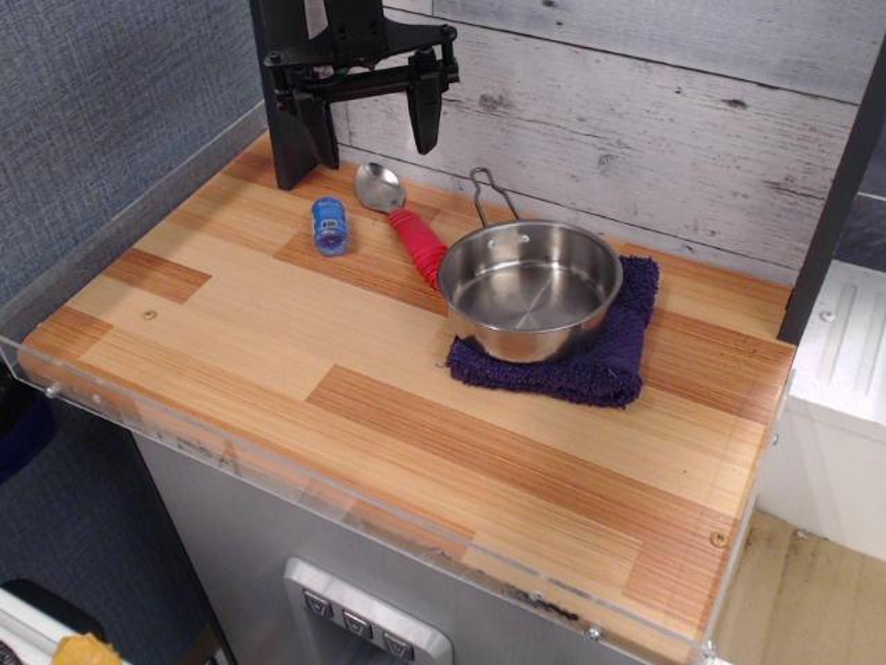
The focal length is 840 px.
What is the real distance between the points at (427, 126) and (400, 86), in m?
0.027
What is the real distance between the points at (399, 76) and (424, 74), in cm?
1.6
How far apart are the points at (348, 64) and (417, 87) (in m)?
0.039
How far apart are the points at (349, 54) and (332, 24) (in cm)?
1.9
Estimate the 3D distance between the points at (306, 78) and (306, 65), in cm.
1.0
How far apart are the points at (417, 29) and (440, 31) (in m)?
0.013
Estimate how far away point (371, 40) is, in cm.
43.7
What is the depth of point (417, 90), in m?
0.458
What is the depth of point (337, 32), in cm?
43.1
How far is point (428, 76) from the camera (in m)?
0.454
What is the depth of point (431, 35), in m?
0.451
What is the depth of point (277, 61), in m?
0.447
